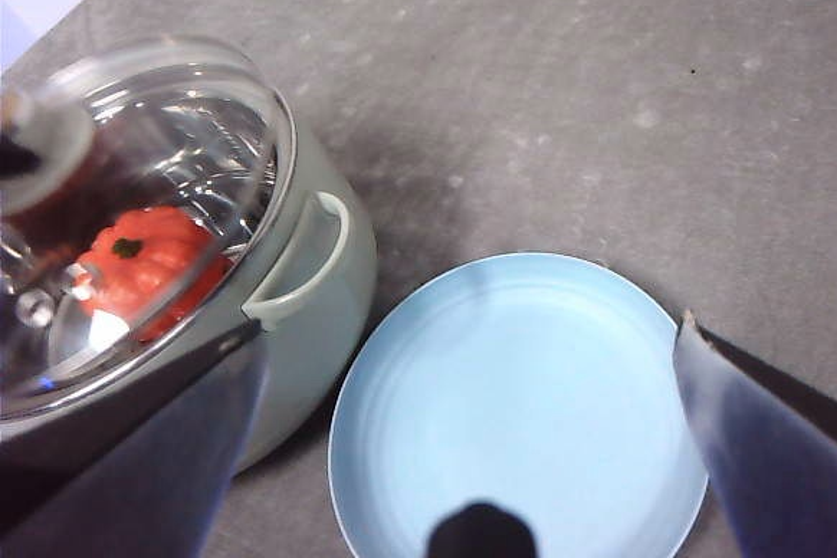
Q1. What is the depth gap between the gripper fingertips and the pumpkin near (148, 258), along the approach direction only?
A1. 21.2 centimeters forward.

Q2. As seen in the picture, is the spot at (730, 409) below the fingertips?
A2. Yes.

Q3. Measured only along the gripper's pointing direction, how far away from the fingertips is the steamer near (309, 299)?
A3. Around 14.7 centimeters forward.

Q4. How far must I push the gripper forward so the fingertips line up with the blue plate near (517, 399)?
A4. 18.4 centimeters in the pointing direction.

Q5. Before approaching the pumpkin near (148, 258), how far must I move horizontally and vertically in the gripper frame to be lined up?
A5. Aligning the claw with the pumpkin near (148, 258) in gripper coordinates takes 17.9 centimeters to the left and 8.3 centimeters down.

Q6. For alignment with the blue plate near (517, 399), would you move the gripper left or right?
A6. From what I can see, right.

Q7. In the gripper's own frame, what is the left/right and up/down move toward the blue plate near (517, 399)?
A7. The alignment correction needed for the blue plate near (517, 399) in the gripper's own frame is 2.6 centimeters to the right and 15.6 centimeters down.

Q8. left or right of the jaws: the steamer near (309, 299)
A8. Left, I think.

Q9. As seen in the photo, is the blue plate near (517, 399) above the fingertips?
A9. No.

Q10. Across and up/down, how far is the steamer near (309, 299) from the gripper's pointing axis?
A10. To line the gripper up with the steamer near (309, 299) in its own frame, it should move 7.4 centimeters to the left and 7.3 centimeters down.

